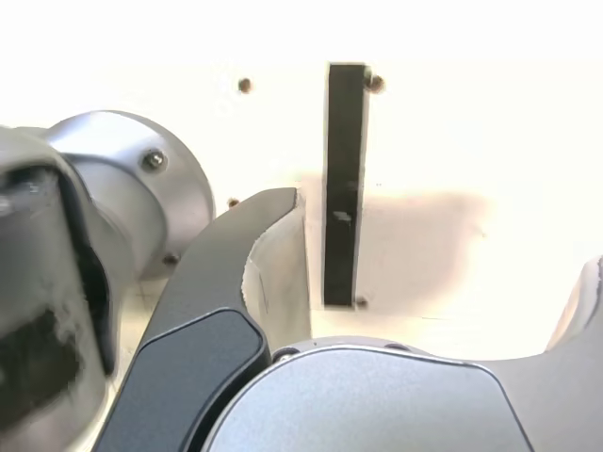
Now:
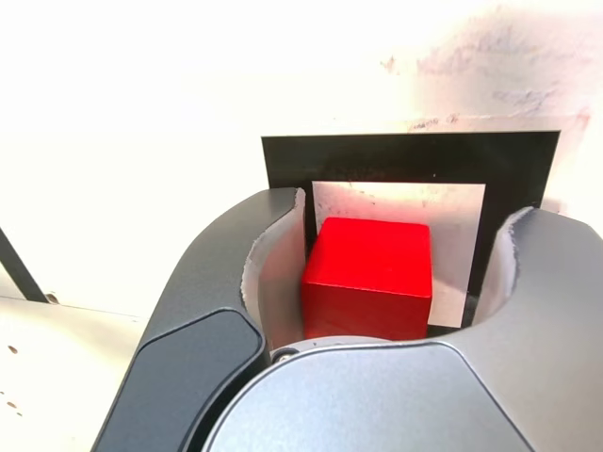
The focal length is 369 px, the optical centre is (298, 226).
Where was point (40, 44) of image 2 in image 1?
[558, 69]
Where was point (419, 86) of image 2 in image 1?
out of view
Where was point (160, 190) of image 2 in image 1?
[583, 196]
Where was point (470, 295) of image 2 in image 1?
out of view
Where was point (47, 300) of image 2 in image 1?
[350, 306]
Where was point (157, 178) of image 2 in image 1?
[588, 186]
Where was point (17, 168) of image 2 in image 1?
[433, 172]
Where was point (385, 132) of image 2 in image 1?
out of view
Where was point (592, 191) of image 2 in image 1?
out of view
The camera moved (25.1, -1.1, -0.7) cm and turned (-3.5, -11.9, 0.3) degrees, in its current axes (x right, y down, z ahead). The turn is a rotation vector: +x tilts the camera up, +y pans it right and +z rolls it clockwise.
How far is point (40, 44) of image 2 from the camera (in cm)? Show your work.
In image 1: (558, 69)
Lens distortion: small
Corrected for the turn = (558, 69) rotated by (3.5, 11.9, -0.3) degrees = (706, 4)
Disparity in x = 706 - 40 = 666 px
Pixels from centre = 706 - 298 = 408 px
Depth = (focal length * move right - pixels from centre * move ahead) / disparity = (369 * 25.1 - 408 * (-0.7)) / 666 = (9261.9 - (-285.6)) / 666 = 9547.5 / 666 = 14.3 cm
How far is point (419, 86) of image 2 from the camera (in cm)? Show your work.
In image 1: out of view, so can't triangulate
Depth by eye ~ 11.5 cm
